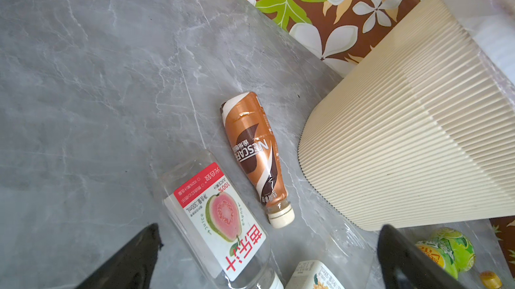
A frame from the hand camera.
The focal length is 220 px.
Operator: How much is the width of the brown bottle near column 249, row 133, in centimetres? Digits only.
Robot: 4.8
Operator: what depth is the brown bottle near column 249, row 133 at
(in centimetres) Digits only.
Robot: 27.3
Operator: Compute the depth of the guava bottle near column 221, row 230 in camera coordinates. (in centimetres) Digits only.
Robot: 20.8
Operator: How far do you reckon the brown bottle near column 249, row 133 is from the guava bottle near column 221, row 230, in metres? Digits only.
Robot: 0.105
